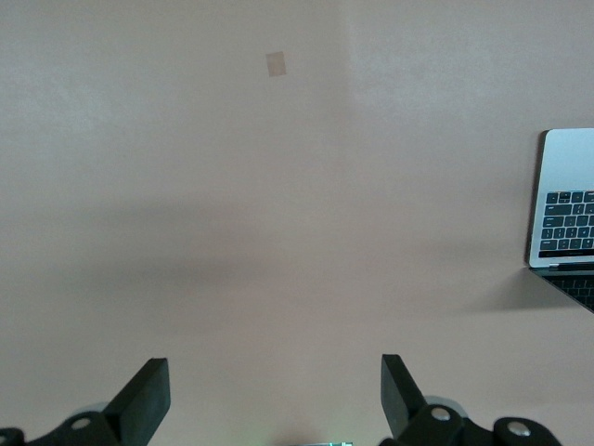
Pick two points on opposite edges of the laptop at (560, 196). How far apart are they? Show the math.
Physical size ≈ 22.7 cm
Opposite edges: (560, 129), (560, 289)
Apparent size = 289 − 129 = 160 px
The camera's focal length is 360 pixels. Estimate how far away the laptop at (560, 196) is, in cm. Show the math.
Depth = focal length × physical size / apparent size = 360 × 22.7 / 160 = 51.1 cm
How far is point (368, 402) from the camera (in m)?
0.62
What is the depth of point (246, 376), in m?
0.61
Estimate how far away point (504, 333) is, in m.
0.59
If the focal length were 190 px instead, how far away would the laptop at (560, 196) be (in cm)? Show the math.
Depth = focal length × physical size / apparent size = 190 × 22.7 / 160 = 27.0 cm
